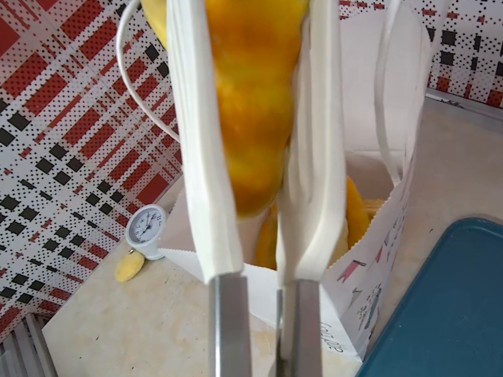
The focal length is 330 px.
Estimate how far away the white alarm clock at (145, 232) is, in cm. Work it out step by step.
Real span: about 8.7 cm
Opposite edges: (144, 255), (147, 205)
Apparent span = sqrt((147 - 144)^2 + (255 - 205)^2) = 50 px
Depth = focal length * real span / apparent span = 330 * 8.7 / 50 = 57.4 cm
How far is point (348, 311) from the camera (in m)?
0.232
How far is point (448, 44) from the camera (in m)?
0.475
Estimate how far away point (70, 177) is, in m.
0.582
